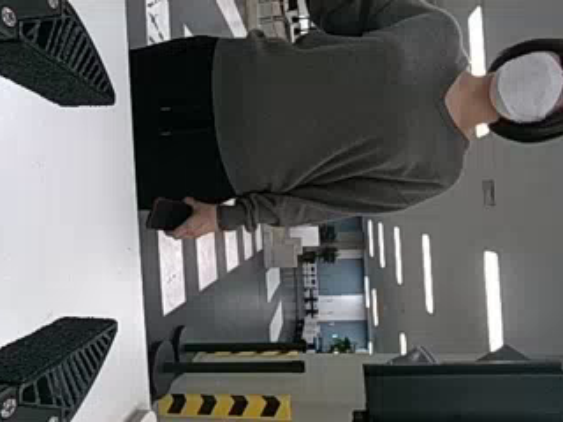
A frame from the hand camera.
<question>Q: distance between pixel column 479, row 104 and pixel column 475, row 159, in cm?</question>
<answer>374.9 cm</answer>
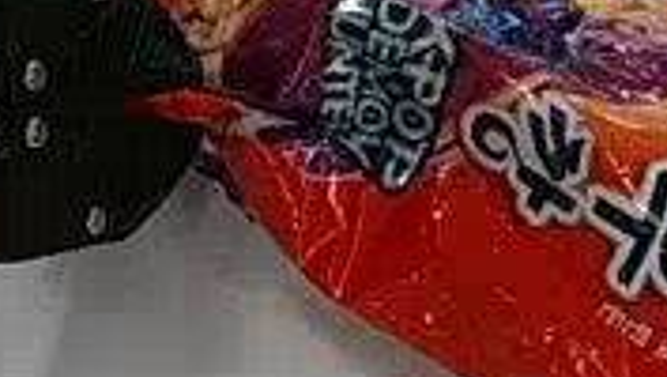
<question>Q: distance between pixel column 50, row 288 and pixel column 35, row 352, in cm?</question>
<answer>1.6 cm</answer>
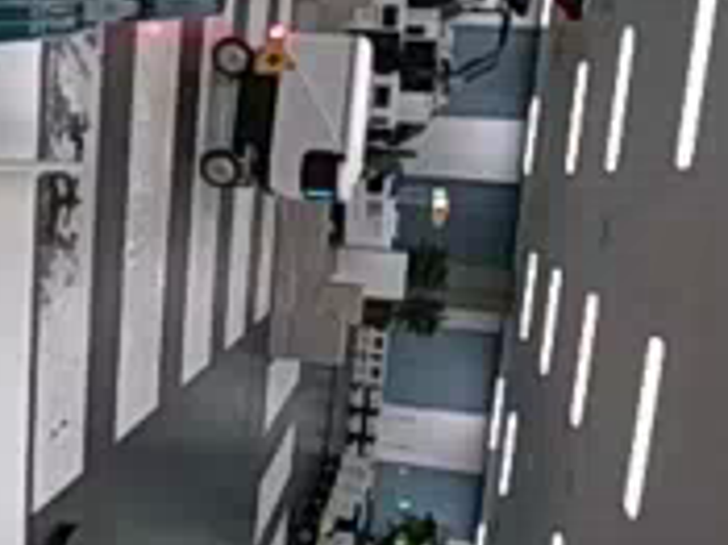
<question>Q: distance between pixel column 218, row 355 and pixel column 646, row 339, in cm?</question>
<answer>333.6 cm</answer>
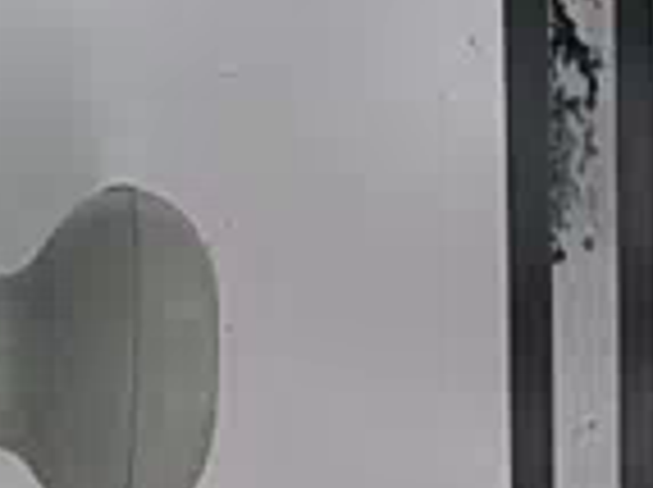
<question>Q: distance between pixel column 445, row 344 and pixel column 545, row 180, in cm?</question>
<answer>197.0 cm</answer>
